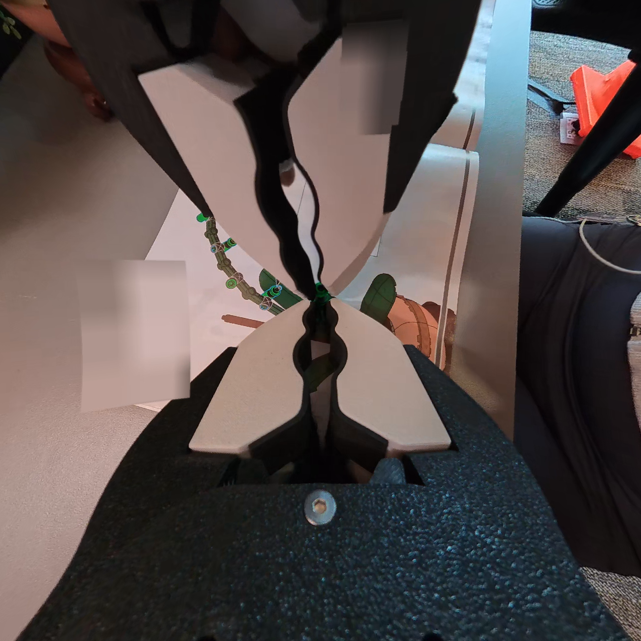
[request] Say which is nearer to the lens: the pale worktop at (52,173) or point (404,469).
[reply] point (404,469)
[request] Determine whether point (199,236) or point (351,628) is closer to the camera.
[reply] point (351,628)
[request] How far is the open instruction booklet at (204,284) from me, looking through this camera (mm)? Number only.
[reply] 153
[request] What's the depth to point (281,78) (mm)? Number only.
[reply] 81
